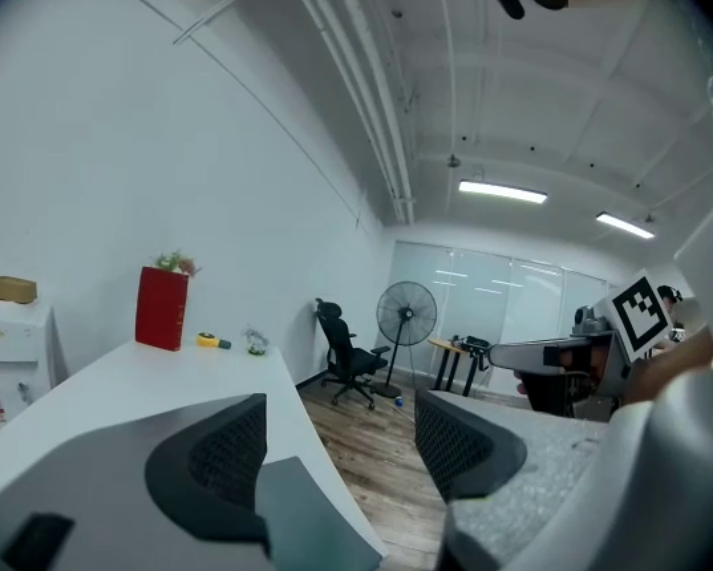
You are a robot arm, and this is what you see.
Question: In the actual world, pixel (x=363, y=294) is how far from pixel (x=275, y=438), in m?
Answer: approx. 3.181 meters

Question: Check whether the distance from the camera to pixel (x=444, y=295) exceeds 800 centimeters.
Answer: no

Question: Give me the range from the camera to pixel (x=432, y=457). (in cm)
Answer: approx. 6.9 centimeters

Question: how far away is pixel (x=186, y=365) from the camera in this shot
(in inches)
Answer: approx. 19.1 inches

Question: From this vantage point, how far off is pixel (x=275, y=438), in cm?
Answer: approx. 32.6 centimeters

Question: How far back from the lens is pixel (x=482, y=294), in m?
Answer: approx. 3.370 meters

